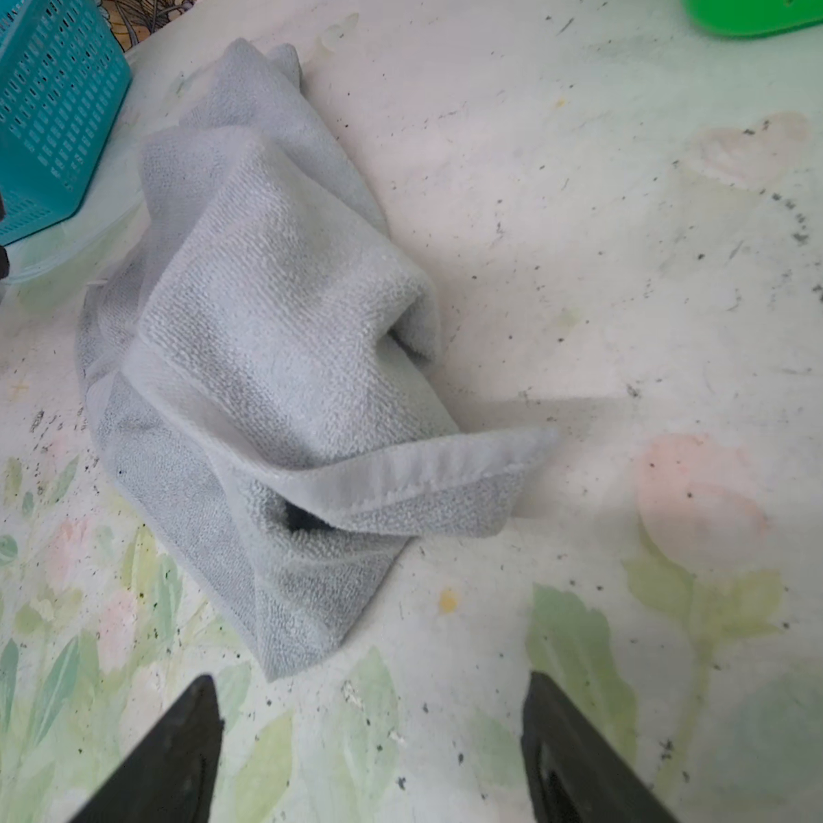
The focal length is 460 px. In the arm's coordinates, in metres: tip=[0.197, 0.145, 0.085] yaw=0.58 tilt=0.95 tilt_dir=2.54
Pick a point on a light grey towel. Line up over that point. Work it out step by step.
Light grey towel: at (284, 447)
Going straight down, the gripper lands at: (475, 672)
Offset right in the picture ≈ -0.035 m
Offset up in the picture ≈ 0.063 m
Picture right, in the arm's axes = (cos(yaw), sin(yaw)) = (cos(0.58), sin(0.58)) = (0.836, 0.548)
Picture up, in the arm's axes = (-sin(yaw), cos(yaw)) = (-0.548, 0.836)
Move = offset right · picture right + offset up · picture up = -0.035 · (0.836, 0.548) + 0.063 · (-0.548, 0.836) = (-0.064, 0.033) m
New position = tip + move = (0.197, 0.145) + (-0.064, 0.033) = (0.133, 0.178) m
Length of the move = √((-0.064)² + 0.033²) = 0.072 m
Lined up to begin with (within 0.02 m)? 0.072 ≥ 0.02, so no
